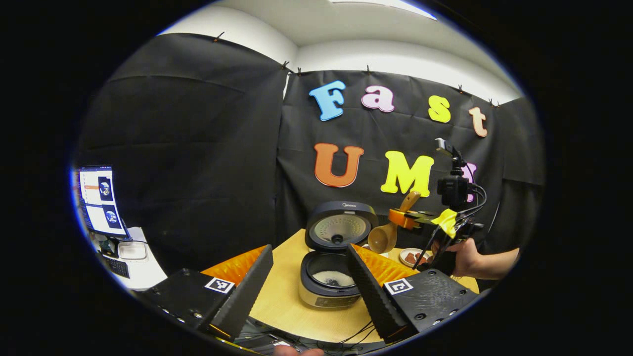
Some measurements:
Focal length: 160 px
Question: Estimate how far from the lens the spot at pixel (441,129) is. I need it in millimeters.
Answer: 716 mm.

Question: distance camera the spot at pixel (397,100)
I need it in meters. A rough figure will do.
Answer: 0.80 m.

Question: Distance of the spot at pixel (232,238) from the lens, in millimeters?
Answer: 826 mm.

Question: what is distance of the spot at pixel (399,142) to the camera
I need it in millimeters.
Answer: 836 mm.

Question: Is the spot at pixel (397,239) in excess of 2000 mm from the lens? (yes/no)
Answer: No.

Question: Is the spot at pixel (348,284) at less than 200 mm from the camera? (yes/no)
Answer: No.

